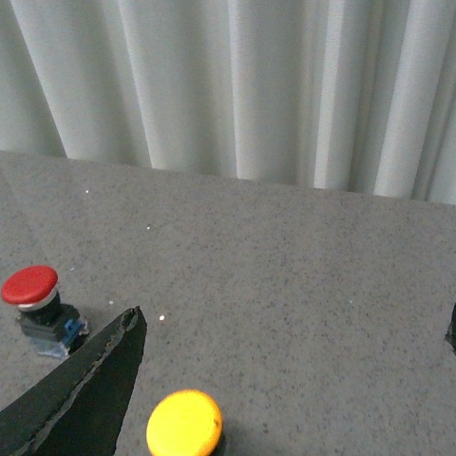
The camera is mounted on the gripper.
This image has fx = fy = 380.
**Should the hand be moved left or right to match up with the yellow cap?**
Left.

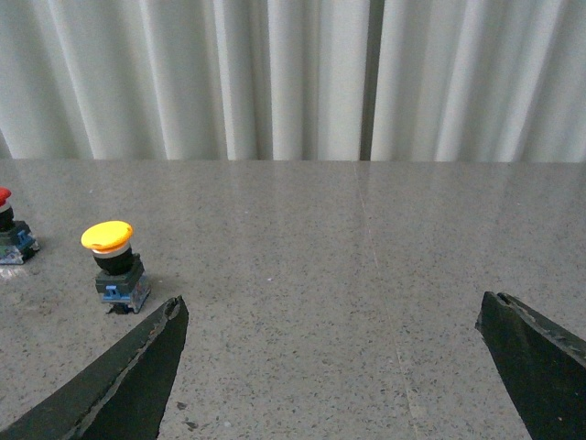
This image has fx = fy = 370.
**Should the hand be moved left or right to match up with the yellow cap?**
Left.

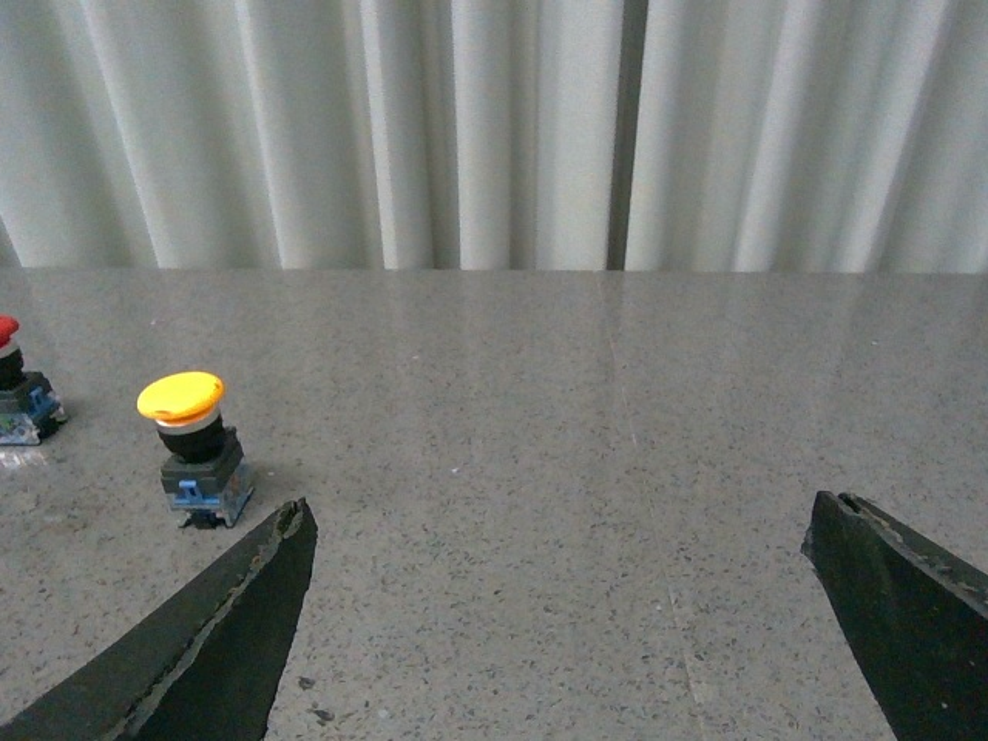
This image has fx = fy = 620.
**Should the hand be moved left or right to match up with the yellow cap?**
Left.

